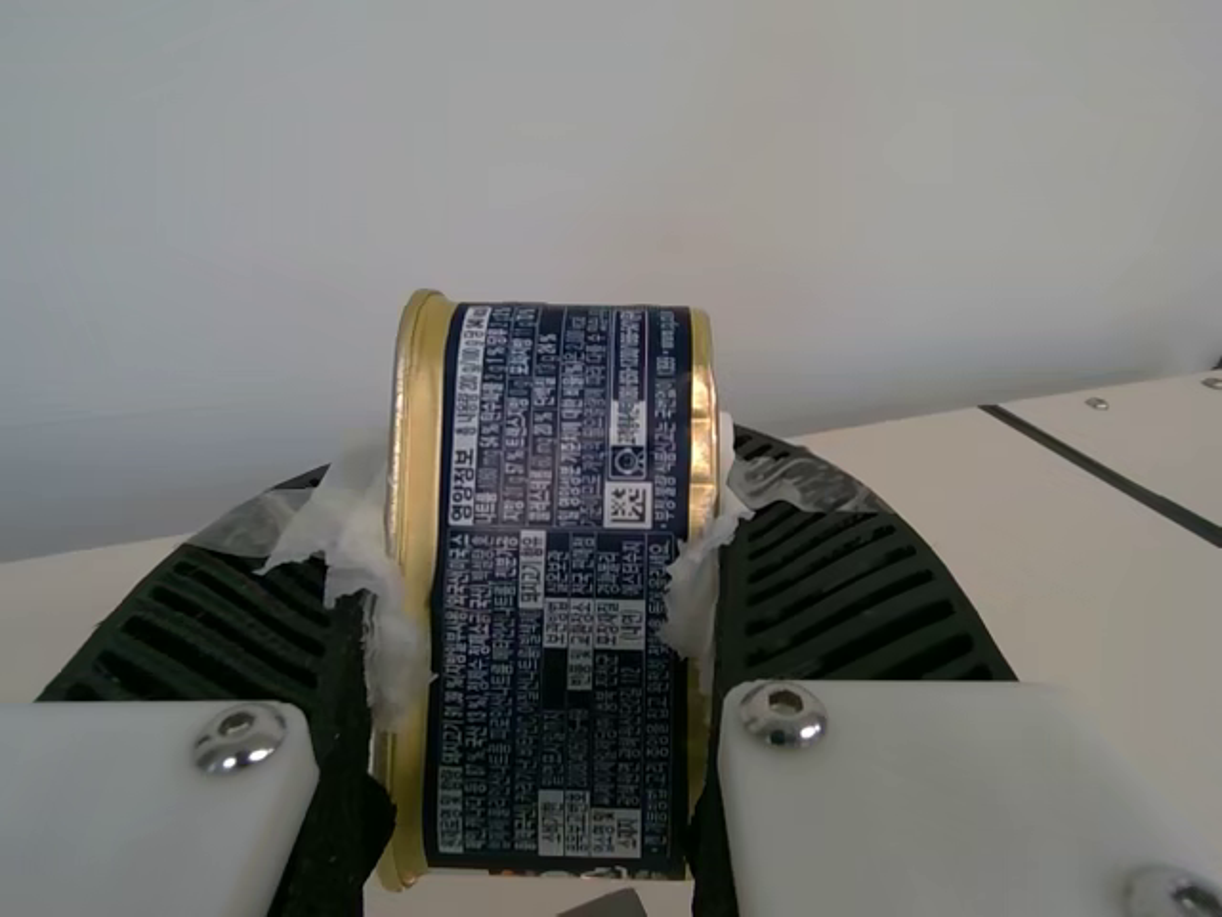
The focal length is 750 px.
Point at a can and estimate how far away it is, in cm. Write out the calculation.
Location: (554, 428)
Endpoints: (532, 871), (561, 307)
Size in pixels = √((561 - 532)² + (871 - 307)²) = 565 px
Actual size ≈ 7.7 cm
Distance = focal length × actual size / size in pixels = 750 × 7.7 / 565 = 10.2 cm
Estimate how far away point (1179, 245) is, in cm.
53.1
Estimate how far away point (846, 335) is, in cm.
47.3
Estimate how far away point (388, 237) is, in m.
0.34
